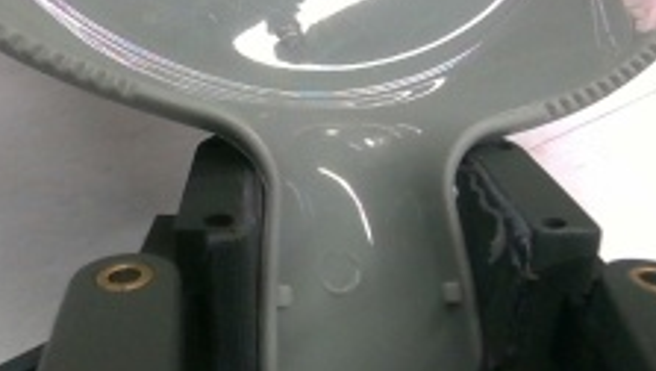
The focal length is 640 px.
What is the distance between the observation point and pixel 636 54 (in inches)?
4.68

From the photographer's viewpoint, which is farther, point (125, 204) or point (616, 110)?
point (616, 110)

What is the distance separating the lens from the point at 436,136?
0.107 m

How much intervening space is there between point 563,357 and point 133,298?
0.056 meters

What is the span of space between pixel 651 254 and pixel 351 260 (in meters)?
0.138

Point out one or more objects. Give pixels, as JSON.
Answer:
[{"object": "dustpan", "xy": [336, 10]}]

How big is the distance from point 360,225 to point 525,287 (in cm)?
2.8

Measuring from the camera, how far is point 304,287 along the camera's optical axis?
9.3 centimetres

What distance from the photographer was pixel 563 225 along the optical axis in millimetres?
81

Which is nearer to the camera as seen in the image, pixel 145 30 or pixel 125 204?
pixel 145 30

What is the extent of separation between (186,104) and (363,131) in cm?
2.9

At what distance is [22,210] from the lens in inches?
5.79

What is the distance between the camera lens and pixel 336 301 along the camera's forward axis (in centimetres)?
9.3

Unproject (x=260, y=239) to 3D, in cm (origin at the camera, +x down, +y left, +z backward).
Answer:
(0.8, 1.0, -9.0)

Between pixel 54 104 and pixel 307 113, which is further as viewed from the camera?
pixel 54 104

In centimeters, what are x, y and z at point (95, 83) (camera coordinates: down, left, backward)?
(-1.5, 3.4, -9.5)

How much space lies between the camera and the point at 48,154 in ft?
0.516

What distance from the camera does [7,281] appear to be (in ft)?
0.451
